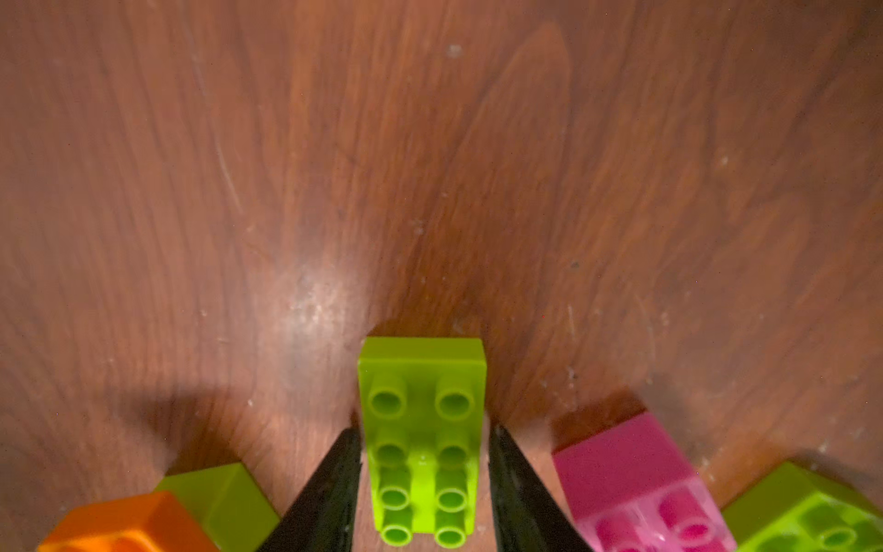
Question: If a robot that mixes up left and right were told to grab the one on the right in this view, which of the pink brick located at (639, 499) or the lime green lego brick located at (421, 376) would it grab?
A: the lime green lego brick B: the pink brick
Answer: A: the lime green lego brick

Question: With pixel x growing to the right, is the x of the orange lego brick located at (139, 524) minus the x of the lime green lego brick located at (421, 376) negative or positive?
A: negative B: positive
Answer: A: negative

Question: I want a half-size crop that includes the orange lego brick located at (139, 524). Which half do I discard, right or left?
A: left B: right
Answer: B: right

Question: If someone blew on the pink brick located at (639, 499) from the side facing away from the middle of the photo, which way would it drift in the image, right or left?
A: right B: left
Answer: B: left

